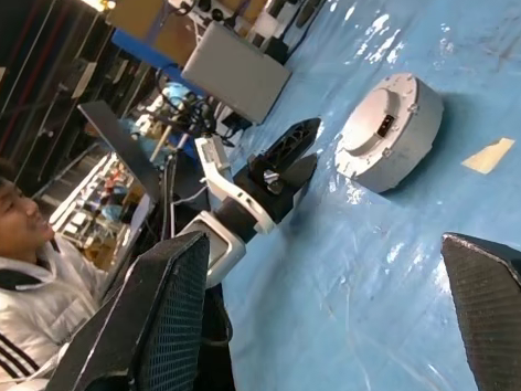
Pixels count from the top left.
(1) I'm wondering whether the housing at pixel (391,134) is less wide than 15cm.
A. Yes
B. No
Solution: A
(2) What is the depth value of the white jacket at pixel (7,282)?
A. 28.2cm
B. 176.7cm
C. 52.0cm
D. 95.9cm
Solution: D
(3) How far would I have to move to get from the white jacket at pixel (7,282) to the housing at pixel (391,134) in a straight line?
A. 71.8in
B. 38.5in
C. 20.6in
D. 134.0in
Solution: B
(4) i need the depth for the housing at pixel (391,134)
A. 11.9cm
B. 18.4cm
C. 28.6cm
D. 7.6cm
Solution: C
